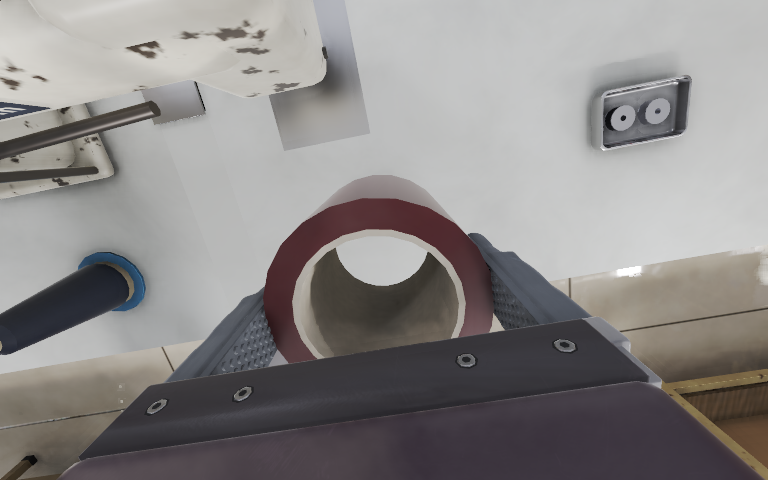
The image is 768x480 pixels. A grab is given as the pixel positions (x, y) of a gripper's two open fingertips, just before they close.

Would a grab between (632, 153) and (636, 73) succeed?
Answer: Yes

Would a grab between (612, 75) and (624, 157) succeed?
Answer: Yes

